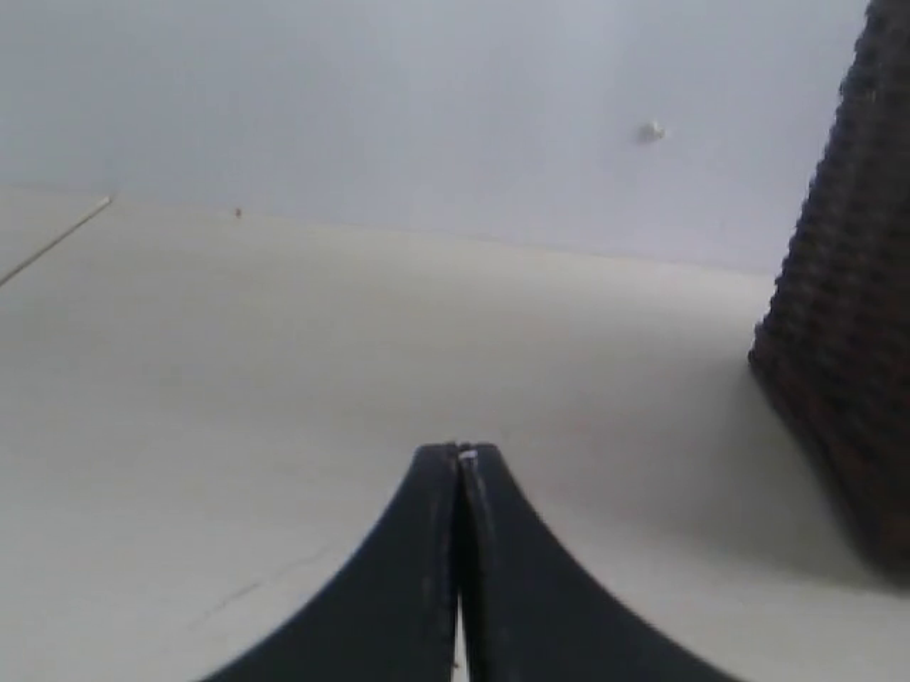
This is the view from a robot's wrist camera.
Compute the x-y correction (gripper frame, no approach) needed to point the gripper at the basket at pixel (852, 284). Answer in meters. Right by 0.236 m, down by 0.062 m
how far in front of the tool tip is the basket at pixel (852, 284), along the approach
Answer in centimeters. Approx. 29.8 cm
